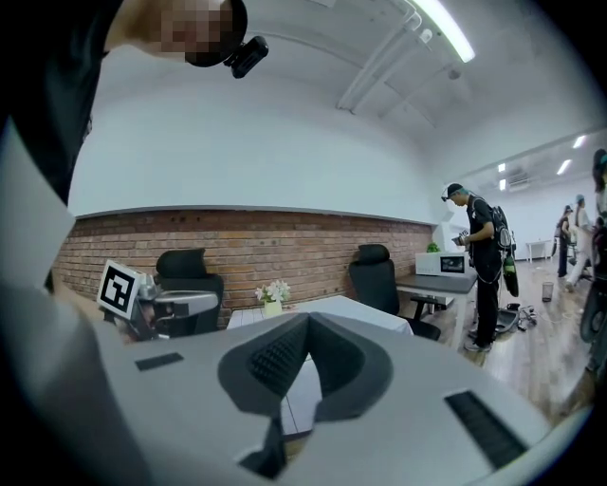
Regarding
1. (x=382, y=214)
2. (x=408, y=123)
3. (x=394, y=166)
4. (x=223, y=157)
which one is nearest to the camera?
(x=223, y=157)

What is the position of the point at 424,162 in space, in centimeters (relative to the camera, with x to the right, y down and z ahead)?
(212.4, -143.7, 200.2)

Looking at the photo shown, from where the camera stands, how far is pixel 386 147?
61.58 inches

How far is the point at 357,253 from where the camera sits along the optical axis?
4.299 ft

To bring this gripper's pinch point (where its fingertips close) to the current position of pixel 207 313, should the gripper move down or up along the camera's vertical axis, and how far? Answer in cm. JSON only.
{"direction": "down", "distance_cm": 31.3}

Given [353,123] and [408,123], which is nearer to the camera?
[353,123]

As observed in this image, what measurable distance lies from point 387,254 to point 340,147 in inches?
44.26

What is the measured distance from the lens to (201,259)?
66.3 centimetres

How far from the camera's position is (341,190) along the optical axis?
1.155 meters

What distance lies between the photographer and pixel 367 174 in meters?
1.316

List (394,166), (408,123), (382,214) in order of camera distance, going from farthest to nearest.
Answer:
(408,123) → (394,166) → (382,214)

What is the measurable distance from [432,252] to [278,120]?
215.8 centimetres

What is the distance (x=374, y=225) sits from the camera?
1.451 metres

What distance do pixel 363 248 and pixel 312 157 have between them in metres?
0.895

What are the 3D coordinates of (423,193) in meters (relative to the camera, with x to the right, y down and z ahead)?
(1.770, -0.739, 1.797)

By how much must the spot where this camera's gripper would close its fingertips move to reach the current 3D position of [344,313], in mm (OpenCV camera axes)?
(210, 354, 633)

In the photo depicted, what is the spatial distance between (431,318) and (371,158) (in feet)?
7.625

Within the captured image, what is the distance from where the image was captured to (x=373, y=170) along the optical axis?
1.363 metres

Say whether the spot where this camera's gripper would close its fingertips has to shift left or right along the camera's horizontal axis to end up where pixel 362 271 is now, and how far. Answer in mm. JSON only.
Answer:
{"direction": "right", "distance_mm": 473}

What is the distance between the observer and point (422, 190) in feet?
5.896

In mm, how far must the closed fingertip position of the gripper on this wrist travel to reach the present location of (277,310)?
794

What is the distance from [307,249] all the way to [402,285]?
98.8cm

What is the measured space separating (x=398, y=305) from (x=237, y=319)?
1.324 meters

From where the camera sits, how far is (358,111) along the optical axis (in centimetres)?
147.8

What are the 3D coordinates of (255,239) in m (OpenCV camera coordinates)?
(-0.377, -0.010, 0.982)

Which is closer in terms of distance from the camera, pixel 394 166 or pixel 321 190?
pixel 321 190

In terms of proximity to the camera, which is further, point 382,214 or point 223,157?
point 382,214
